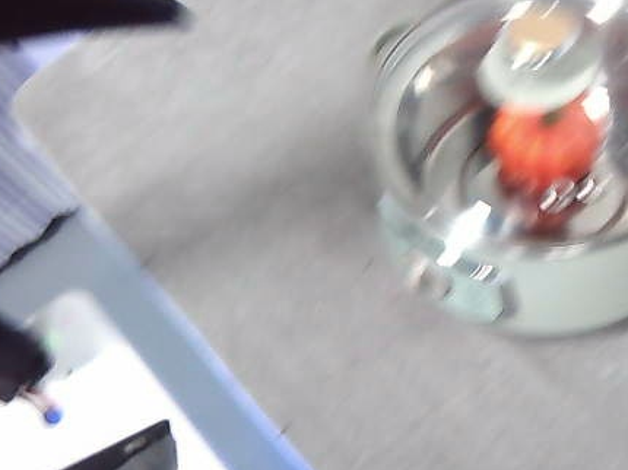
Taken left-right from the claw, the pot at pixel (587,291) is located 4.6 inches right.
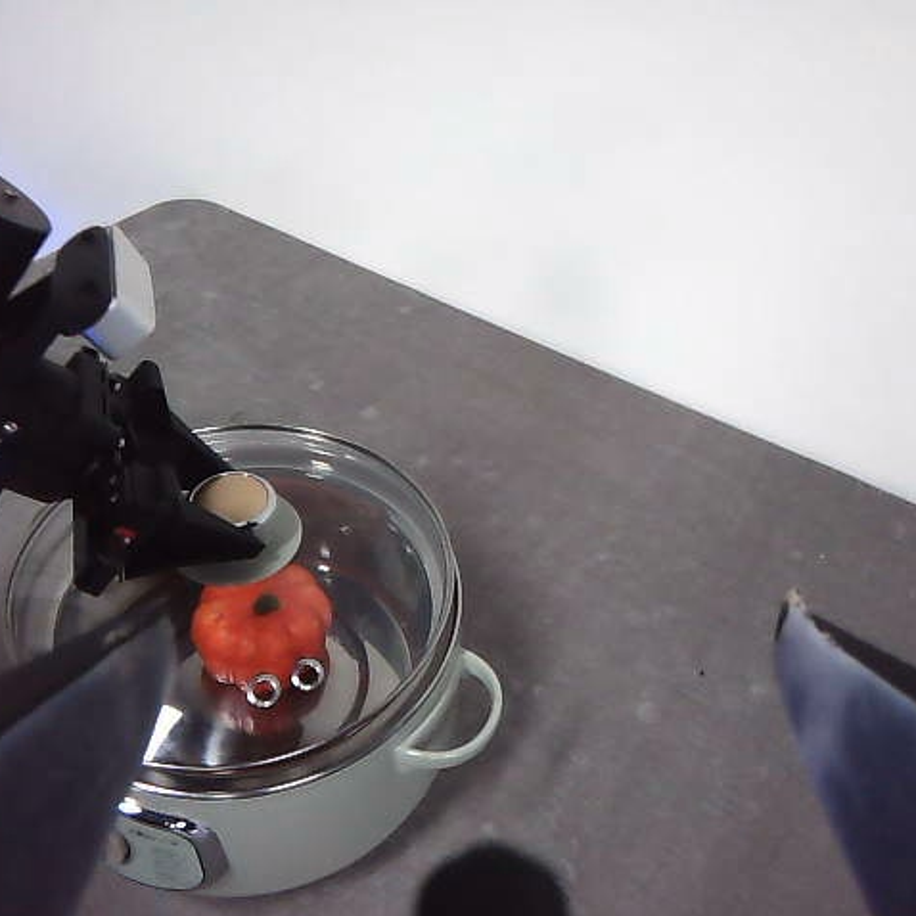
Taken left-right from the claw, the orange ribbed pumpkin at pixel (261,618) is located 5.0 inches left.
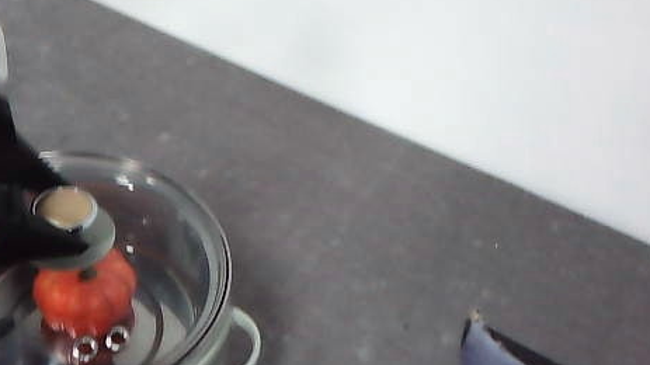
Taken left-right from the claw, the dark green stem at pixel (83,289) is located 5.0 inches left.
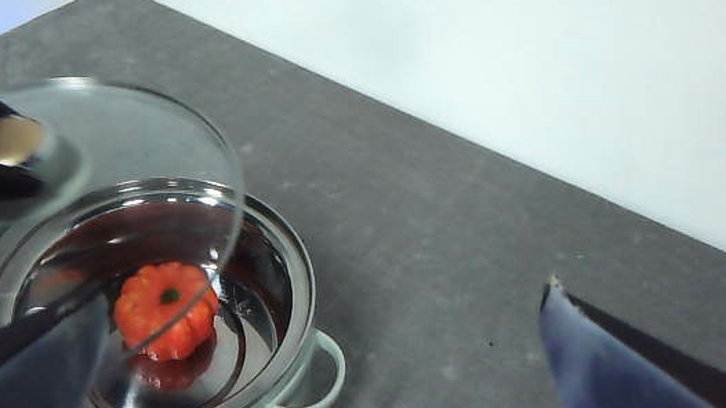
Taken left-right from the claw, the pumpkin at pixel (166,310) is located 4.9 inches left.
